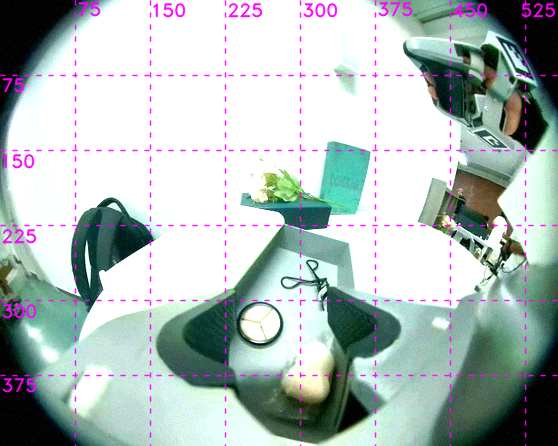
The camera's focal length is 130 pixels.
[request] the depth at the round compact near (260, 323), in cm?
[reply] 13.0 cm
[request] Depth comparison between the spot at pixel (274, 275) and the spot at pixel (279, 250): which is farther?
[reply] the spot at pixel (279, 250)
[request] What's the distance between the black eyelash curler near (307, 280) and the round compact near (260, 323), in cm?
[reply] 9.8 cm
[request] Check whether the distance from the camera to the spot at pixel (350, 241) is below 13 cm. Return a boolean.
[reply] false
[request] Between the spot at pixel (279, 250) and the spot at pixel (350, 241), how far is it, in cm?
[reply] 19.2 cm
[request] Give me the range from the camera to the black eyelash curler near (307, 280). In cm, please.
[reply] 19.8 cm
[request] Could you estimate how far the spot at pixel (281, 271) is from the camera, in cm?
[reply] 21.0 cm
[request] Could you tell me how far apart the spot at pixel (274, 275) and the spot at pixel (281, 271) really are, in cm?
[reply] 1.5 cm
